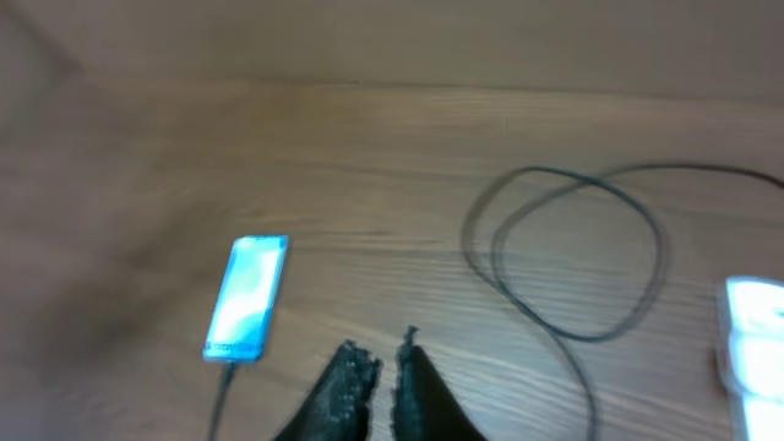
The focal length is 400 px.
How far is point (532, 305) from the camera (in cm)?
42.2
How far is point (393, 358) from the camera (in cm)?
42.8
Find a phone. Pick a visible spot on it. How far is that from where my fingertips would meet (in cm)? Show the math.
Where the fingertips would meet: pixel (387, 364), depth ≈ 9.5 cm
Phone: pixel (251, 279), depth ≈ 50.6 cm
Forward = object depth - fingertip depth = 50.6 - 9.5 = 41.1 cm
Right of the fingertips ≈ -17.4 cm
Down from the fingertips ≈ 4.3 cm
Straight-line distance = √(forward² + right² + down²) = √(41.1² + (-17.4)² + 4.3²) = 44.8 cm
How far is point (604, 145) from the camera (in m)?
0.50
